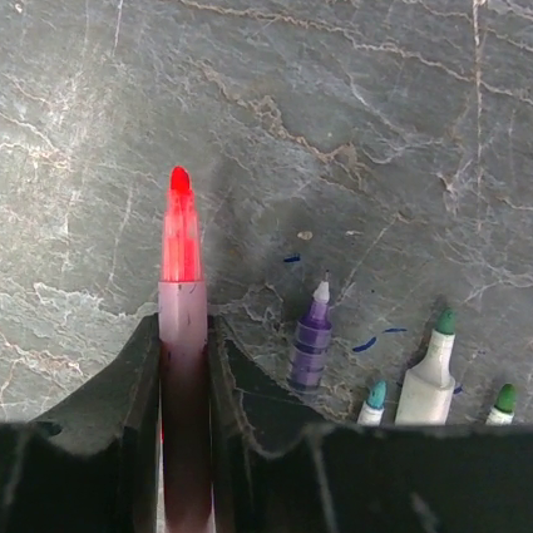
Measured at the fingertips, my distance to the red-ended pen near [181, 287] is 3.0 cm.
